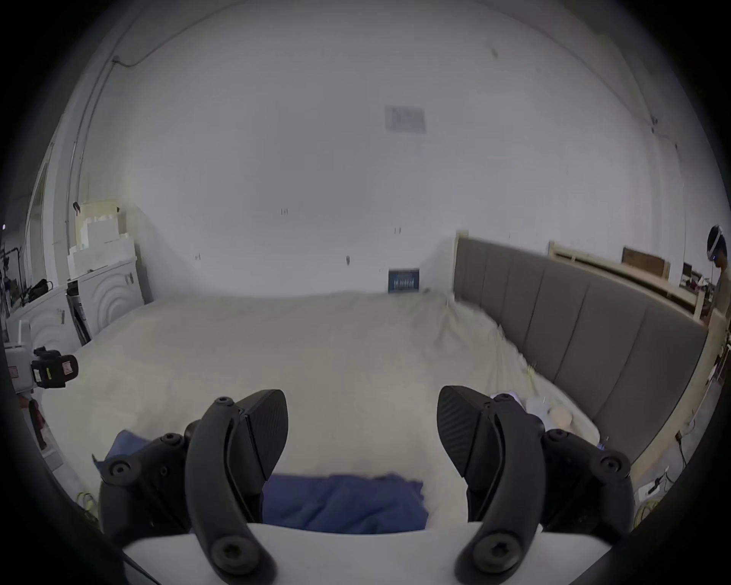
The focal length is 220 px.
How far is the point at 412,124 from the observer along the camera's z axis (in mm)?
932

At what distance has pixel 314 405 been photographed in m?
0.432

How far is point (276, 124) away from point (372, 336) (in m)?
1.208

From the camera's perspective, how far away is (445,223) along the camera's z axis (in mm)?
1118

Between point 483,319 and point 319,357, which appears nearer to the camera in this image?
point 319,357

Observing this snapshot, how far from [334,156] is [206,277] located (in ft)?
3.511

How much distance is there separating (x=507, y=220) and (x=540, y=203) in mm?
338

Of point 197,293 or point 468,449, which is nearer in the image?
point 468,449

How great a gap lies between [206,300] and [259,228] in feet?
1.778

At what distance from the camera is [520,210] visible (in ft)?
3.573

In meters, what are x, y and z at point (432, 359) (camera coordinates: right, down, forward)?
(0.187, 0.186, 0.570)

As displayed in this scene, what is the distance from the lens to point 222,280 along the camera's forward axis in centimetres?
115.7

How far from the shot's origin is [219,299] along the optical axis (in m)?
1.104

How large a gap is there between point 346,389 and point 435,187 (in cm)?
107.8

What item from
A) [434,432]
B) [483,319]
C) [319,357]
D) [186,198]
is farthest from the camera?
[186,198]

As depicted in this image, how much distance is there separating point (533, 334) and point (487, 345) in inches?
5.87

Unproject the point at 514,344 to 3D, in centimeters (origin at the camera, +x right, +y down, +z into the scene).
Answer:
(47.3, 16.4, 57.1)

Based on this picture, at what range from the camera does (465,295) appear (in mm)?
954

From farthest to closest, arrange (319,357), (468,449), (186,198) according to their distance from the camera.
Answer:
(186,198), (319,357), (468,449)

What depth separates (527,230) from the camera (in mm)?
1132

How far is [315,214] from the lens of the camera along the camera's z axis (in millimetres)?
1078

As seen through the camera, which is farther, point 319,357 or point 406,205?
point 406,205

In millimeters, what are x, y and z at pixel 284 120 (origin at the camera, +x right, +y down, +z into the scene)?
(-446, -954, 888)
